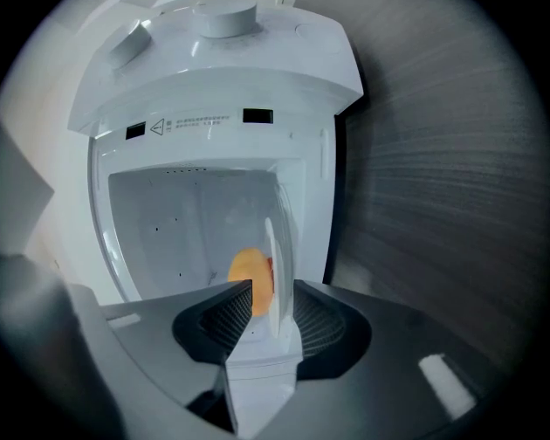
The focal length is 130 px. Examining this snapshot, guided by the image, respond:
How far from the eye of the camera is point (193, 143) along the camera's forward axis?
8.1 cm

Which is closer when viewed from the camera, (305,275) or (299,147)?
(299,147)

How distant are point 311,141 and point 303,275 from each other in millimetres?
133

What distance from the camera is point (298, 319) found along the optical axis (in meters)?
0.092

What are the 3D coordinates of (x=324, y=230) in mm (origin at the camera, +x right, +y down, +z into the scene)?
(49, 11, 125)

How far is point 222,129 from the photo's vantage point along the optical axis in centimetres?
8.3

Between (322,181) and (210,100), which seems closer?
(210,100)

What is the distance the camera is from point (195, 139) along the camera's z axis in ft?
0.265

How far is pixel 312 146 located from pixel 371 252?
0.102m

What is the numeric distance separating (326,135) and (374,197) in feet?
0.220

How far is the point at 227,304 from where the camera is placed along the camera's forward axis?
0.214 ft

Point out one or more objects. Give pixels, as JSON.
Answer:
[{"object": "food", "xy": [256, 279]}, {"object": "white plate", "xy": [278, 257]}]

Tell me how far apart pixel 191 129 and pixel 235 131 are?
0.113 feet

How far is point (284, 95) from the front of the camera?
7.9 cm

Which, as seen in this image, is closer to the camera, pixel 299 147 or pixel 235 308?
pixel 235 308

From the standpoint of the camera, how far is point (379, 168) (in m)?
0.082

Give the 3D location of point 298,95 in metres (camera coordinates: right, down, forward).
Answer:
(0.019, -0.099, 0.080)

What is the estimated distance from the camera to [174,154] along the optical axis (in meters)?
0.080
